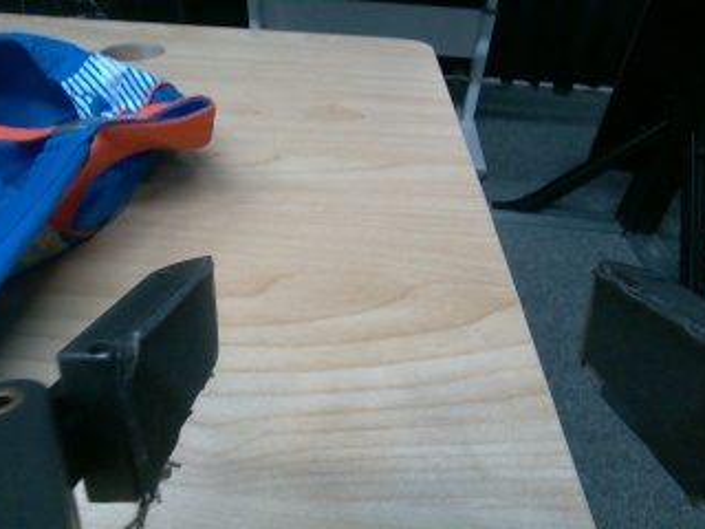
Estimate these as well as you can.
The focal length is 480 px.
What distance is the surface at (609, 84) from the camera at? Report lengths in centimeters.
208.9 centimeters.

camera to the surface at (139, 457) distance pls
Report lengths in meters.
0.067 meters.

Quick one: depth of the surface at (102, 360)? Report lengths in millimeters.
62 millimeters.

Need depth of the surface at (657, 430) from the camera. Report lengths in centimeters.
7.5 centimeters.

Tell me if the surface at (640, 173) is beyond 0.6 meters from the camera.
Yes.

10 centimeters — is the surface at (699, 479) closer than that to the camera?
Yes.

